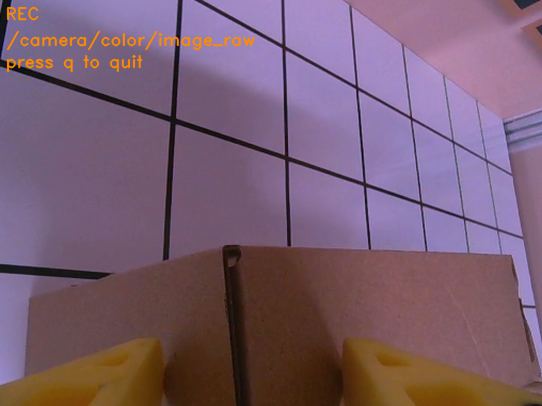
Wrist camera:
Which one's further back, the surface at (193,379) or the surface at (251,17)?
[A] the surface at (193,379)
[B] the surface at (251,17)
[B]
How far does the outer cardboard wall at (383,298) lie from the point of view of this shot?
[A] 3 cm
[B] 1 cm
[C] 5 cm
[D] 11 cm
[D]
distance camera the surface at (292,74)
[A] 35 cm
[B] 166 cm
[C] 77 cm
[A]
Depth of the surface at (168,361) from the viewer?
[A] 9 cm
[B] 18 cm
[A]
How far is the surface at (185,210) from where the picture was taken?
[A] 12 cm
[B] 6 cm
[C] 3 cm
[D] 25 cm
[D]
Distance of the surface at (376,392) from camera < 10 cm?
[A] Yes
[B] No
[A]
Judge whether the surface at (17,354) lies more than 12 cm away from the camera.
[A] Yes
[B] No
[A]
